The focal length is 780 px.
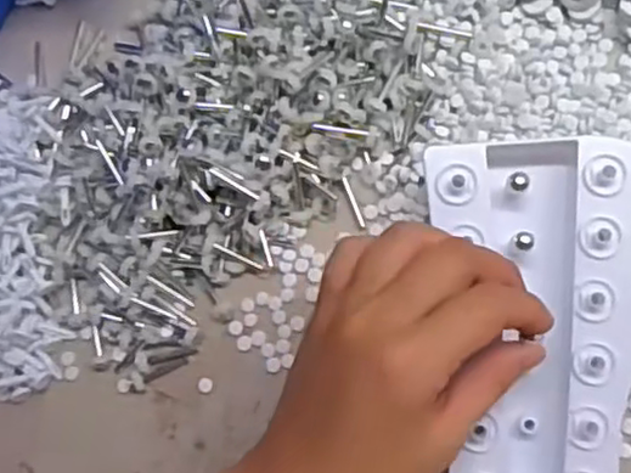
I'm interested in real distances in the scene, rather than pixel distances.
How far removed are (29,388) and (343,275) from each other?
7.89 inches

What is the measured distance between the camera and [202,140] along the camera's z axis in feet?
1.30

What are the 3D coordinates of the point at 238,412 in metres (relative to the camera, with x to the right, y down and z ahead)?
(-0.039, 0.091, 0.400)

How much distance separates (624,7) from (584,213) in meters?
0.11

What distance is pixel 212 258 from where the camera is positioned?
404 mm

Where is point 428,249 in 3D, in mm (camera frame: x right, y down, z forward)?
(45, 6, 309)

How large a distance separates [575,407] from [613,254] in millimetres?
70

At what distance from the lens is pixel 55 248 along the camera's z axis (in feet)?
1.39

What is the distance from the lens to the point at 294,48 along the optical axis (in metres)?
0.40

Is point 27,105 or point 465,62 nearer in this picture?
point 465,62

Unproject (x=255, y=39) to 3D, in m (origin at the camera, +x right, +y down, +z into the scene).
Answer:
(-0.029, -0.097, 0.394)

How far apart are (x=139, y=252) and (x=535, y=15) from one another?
0.768 ft

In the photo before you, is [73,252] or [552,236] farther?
[73,252]

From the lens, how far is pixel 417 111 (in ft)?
1.30

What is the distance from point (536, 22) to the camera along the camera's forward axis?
0.39 m

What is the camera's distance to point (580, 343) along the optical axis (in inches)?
13.42

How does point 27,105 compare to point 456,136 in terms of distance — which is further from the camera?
point 27,105

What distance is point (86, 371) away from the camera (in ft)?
1.37

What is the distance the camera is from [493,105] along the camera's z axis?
15.23 inches

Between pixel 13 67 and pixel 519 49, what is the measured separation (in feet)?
0.90

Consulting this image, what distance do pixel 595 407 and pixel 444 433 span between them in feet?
0.25
